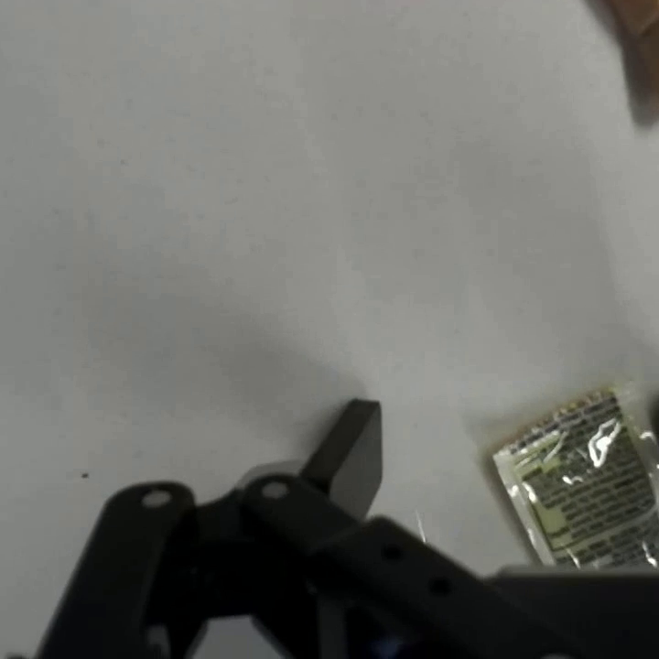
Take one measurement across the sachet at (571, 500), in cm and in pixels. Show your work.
True size ≈ 3.7 cm
Edge pixels: (517, 517), (656, 474)
Apparent size = √((656 - 517)² + (517 - 474)²) = 145 px
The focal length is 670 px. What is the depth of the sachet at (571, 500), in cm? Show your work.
Distance = focal length · true size / apparent size = 670 · 3.7 / 145 = 17.1 cm
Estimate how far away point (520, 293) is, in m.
0.15
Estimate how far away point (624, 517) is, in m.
0.17
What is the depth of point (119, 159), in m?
0.14
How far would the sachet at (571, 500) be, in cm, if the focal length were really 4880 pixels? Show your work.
Distance = focal length · true size / apparent size = 4880 · 3.7 / 145 = 124.5 cm
